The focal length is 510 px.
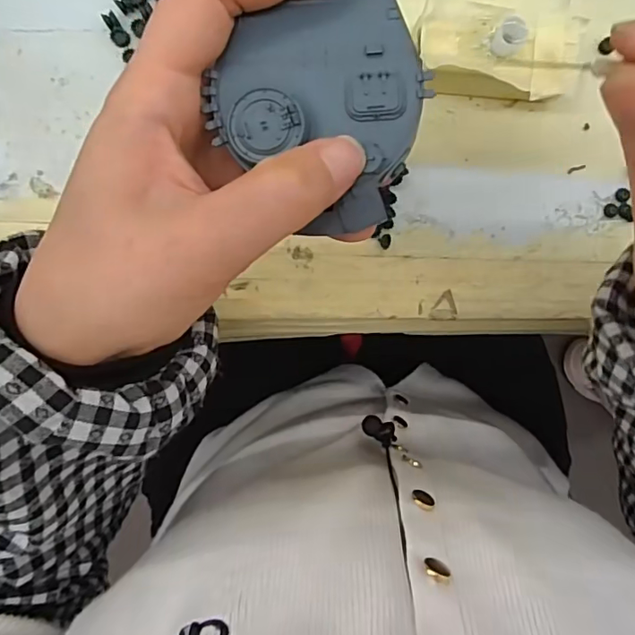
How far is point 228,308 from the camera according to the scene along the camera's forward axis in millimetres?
273

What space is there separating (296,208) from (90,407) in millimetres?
84

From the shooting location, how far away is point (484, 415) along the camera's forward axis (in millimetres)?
429

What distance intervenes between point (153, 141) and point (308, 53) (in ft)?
0.176

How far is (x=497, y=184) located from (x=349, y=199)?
0.148 meters

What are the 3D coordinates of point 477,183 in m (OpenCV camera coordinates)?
(0.090, -0.075, 0.268)

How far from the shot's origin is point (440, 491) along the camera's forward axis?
243 millimetres

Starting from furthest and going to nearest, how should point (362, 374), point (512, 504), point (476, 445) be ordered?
point (362, 374) → point (476, 445) → point (512, 504)

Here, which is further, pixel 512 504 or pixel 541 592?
pixel 512 504

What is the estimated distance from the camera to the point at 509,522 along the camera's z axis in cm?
22.2

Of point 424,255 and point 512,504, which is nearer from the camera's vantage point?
point 512,504

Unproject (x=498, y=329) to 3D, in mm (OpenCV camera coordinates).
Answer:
(103, 6, 281)

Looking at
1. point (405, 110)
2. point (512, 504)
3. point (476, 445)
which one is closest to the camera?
point (405, 110)

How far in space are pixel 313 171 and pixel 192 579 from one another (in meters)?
0.158

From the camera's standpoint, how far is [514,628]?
0.614ft

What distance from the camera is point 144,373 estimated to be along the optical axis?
18.6 centimetres

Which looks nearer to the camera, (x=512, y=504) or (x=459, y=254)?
(x=512, y=504)

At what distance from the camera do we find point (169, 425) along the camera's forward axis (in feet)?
0.611

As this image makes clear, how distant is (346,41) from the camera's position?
0.148m

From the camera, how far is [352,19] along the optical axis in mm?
147

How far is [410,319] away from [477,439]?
12.2cm

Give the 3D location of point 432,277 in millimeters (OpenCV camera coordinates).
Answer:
(64, -23, 274)

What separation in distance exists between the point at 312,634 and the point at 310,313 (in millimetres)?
140
